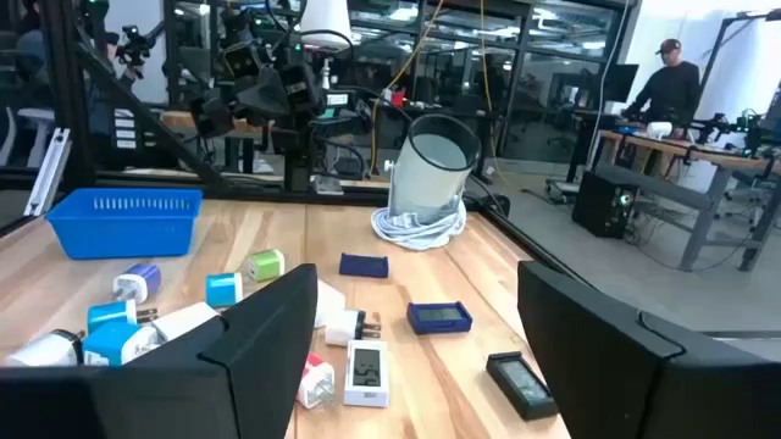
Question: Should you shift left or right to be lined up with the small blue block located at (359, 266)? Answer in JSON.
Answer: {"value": "left"}

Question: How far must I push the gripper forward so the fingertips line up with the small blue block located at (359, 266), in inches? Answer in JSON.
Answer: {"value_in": 14.0}

